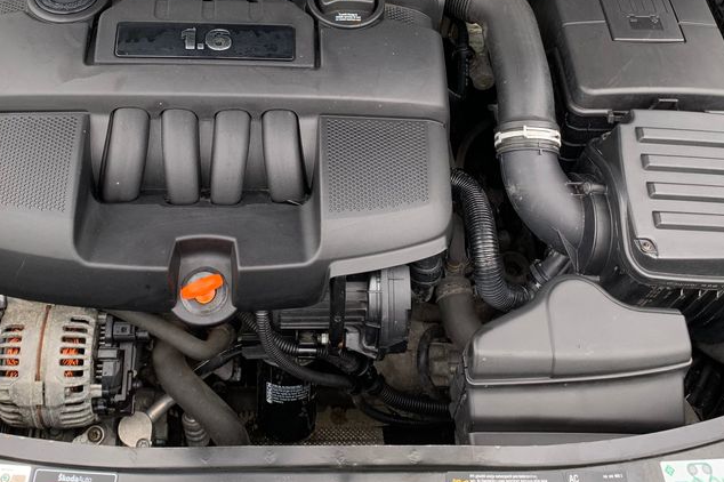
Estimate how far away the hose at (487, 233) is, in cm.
103.7
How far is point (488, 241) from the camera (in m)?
0.989
